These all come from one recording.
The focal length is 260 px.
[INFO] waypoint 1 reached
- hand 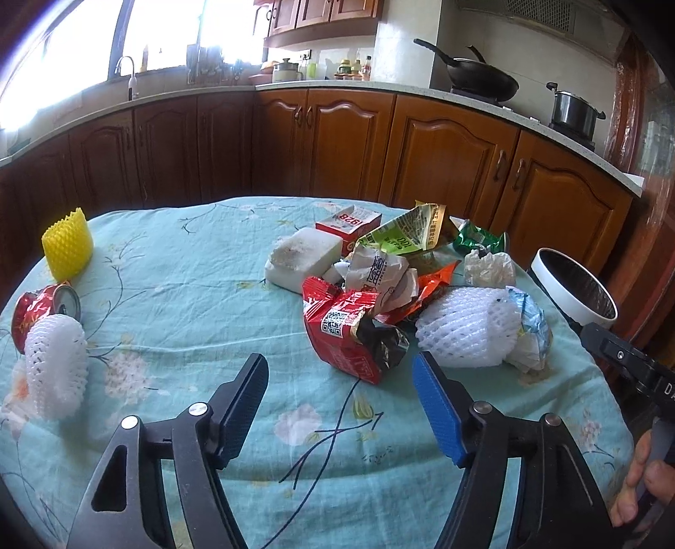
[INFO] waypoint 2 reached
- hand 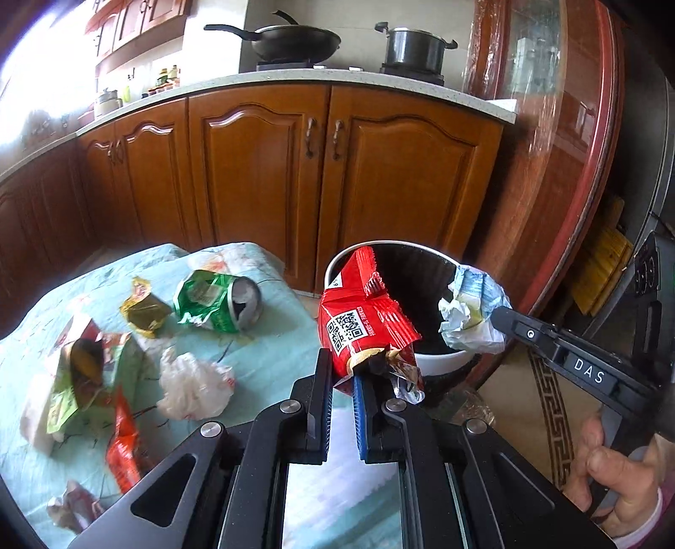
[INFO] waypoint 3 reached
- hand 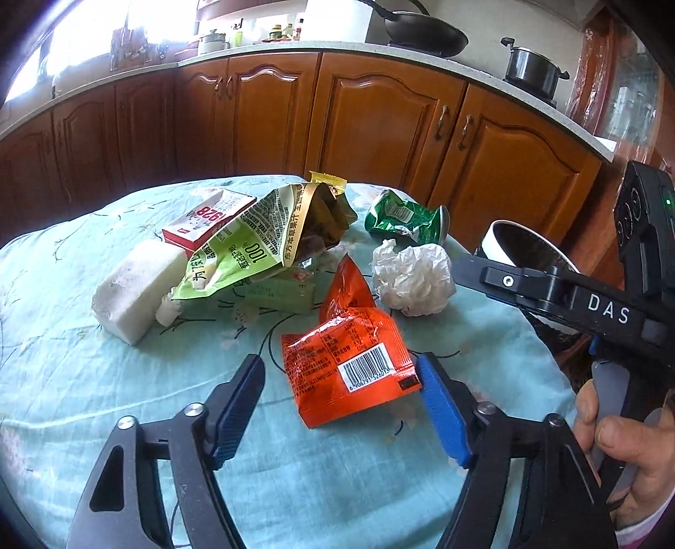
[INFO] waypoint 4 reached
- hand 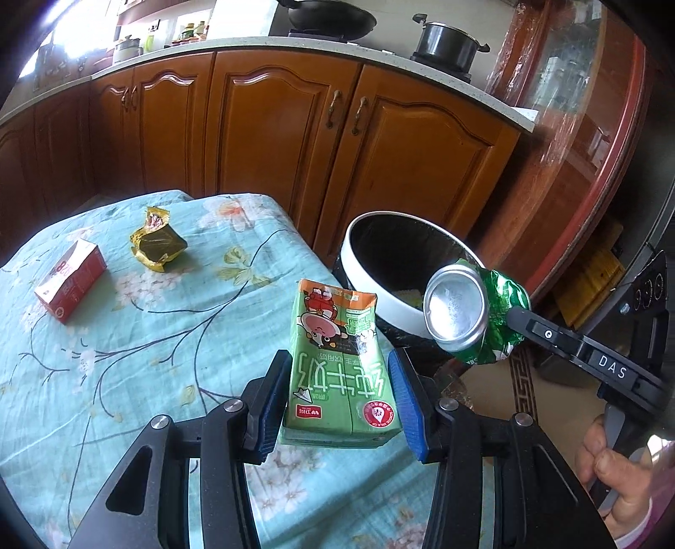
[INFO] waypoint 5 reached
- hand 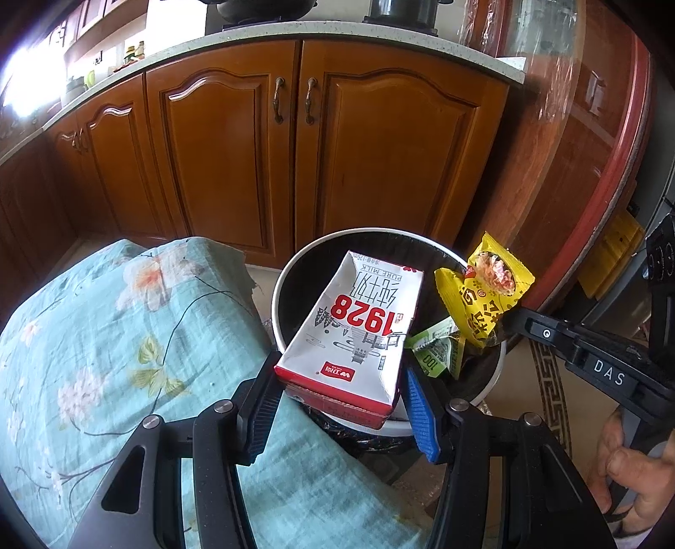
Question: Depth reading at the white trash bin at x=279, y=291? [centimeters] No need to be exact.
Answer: 21

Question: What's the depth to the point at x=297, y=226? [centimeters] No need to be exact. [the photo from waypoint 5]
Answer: 72

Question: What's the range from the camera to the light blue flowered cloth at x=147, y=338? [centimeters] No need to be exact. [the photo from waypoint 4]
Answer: 17

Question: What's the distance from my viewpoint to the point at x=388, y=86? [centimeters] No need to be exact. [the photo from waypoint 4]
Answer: 51

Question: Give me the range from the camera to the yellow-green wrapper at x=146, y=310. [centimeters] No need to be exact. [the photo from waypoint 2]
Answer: 22

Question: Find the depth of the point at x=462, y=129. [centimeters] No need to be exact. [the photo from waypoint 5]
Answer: 46

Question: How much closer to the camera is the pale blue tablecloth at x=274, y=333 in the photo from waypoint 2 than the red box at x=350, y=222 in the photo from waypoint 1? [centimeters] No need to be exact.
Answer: 9

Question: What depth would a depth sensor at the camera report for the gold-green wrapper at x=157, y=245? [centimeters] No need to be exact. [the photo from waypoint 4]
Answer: 21

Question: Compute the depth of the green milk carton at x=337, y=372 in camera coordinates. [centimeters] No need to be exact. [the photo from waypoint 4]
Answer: 11

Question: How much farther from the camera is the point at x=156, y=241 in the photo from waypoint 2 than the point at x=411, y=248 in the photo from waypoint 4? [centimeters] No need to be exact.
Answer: 54

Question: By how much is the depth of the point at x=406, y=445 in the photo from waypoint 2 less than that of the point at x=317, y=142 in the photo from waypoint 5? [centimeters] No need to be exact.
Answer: 47

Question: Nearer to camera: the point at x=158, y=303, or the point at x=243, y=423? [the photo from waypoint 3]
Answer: point at x=243, y=423

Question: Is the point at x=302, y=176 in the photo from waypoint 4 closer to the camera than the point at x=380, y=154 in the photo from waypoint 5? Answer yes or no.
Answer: no

